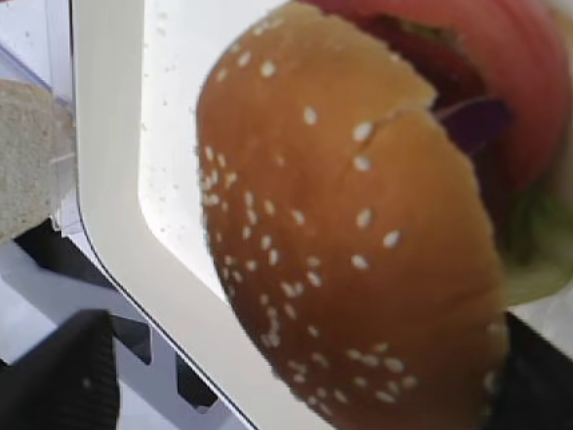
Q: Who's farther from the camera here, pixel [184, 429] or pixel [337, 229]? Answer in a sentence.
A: It would be pixel [184, 429].
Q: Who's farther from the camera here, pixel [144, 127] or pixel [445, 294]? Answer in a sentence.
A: It would be pixel [144, 127].
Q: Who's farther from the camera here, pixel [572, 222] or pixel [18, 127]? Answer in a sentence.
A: It would be pixel [18, 127].
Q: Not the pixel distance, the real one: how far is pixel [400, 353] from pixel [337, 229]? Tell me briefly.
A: Around 2.0 cm.
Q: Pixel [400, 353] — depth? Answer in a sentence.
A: It's about 9.4 cm away.
